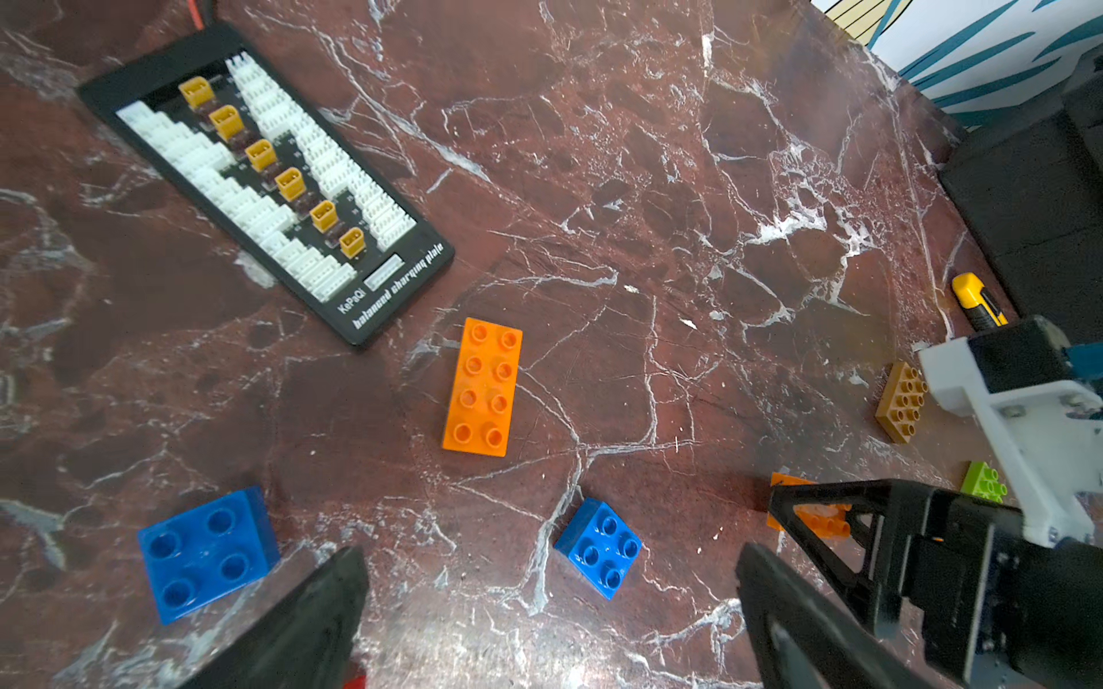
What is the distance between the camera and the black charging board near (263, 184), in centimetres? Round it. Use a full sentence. The depth of the black charging board near (263, 184) is 17 cm.
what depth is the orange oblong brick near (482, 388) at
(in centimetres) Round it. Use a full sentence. The orange oblong brick near (482, 388) is at a depth of 20 cm.
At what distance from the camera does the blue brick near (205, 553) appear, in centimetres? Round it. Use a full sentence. From the lens, the blue brick near (205, 553) is about 14 cm away.
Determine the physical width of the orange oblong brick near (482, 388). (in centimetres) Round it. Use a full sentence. To grasp the orange oblong brick near (482, 388), the gripper must open about 3 cm.
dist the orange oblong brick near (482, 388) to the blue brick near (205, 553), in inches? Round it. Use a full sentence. The blue brick near (205, 553) lies at a distance from the orange oblong brick near (482, 388) of about 5 in.
